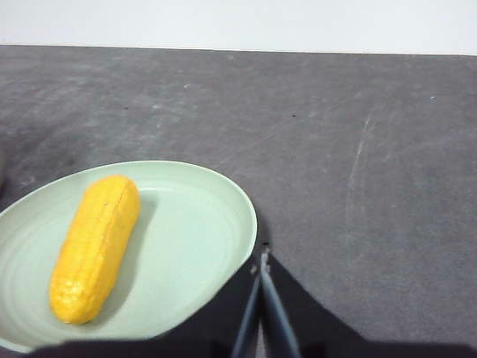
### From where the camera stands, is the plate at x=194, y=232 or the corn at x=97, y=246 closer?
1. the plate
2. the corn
2.

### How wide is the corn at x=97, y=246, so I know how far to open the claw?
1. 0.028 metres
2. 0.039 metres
2.

